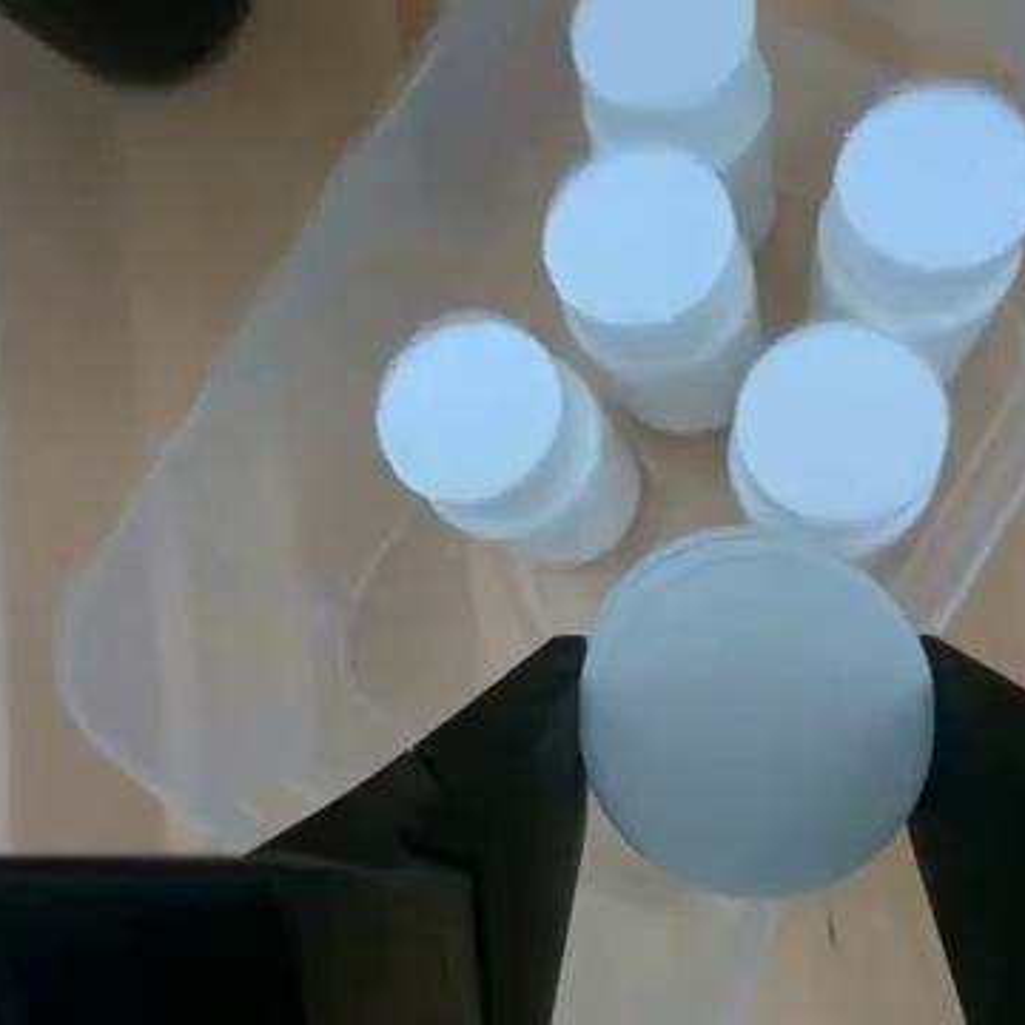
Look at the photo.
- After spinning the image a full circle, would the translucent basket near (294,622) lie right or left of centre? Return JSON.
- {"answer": "left"}
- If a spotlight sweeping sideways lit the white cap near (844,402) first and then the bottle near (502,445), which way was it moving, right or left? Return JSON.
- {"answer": "left"}
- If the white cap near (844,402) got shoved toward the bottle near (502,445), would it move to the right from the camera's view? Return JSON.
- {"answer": "no"}
